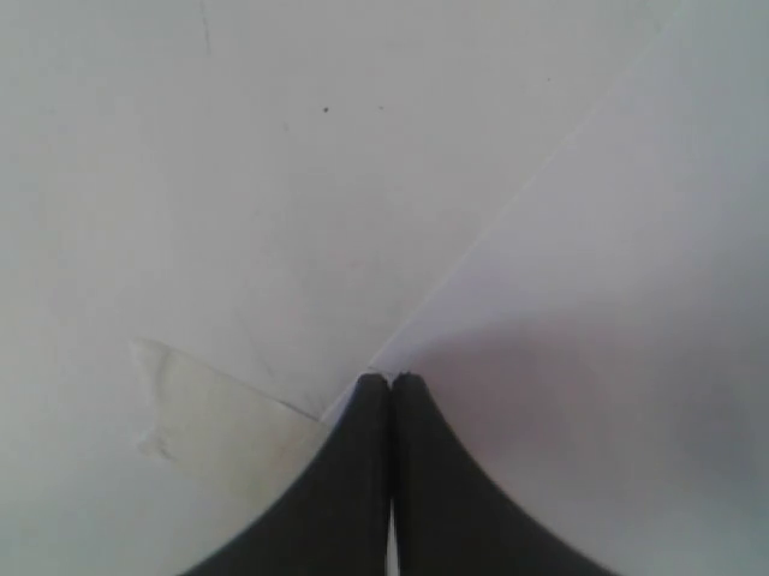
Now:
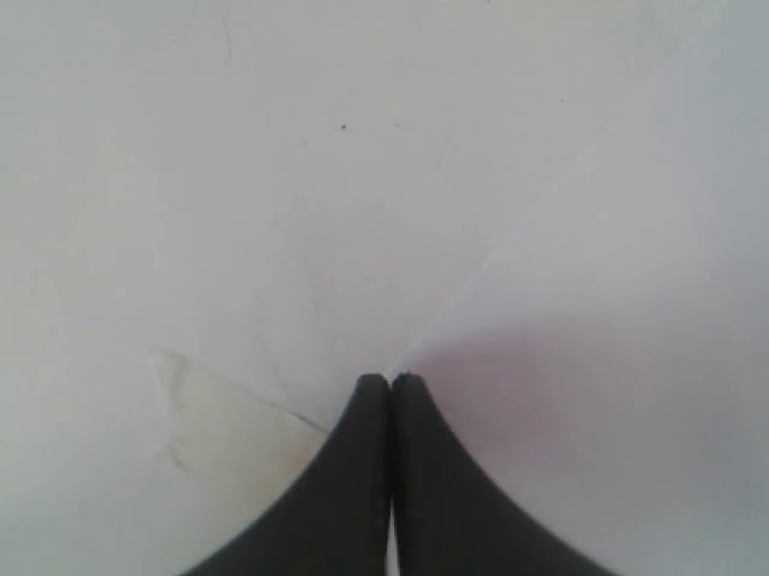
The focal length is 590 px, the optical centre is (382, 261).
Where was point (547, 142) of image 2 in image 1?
[533, 124]
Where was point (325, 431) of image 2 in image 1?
[312, 418]
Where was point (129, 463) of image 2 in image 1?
[113, 454]
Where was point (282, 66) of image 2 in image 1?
[263, 50]
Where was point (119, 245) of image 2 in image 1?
[99, 234]
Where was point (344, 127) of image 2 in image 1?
[327, 109]
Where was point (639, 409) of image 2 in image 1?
[629, 392]
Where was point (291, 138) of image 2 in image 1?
[273, 123]
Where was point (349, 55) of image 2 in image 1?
[331, 38]
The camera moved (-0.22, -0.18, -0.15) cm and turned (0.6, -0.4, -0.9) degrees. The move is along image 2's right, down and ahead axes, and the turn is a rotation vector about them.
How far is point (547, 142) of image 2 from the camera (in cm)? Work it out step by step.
In image 1: (533, 124)
Lens distortion: small
Corrected for the turn = (533, 124) rotated by (-0.6, 0.4, 0.9) degrees = (539, 133)
Parallax in y = 133 - 142 = -9 px, too small to triangulate
Depth ≈ 14.9 cm
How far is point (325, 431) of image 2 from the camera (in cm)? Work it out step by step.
In image 1: (312, 418)
Lens distortion: small
Corrected for the turn = (312, 418) rotated by (-0.6, 0.4, 0.9) degrees = (313, 423)
Parallax in x = 313 - 325 = -12 px
Pixels from centre = 313 - 382 = -69 px
Depth = (focal length × move right - pixels from centre × move ahead) / parallax = (590 × (-0.22) - (-69) × (-0.15)) / (-12) = (-129.8 - 10.35) / (-12) = -140.15 / (-12) = 11.7 cm
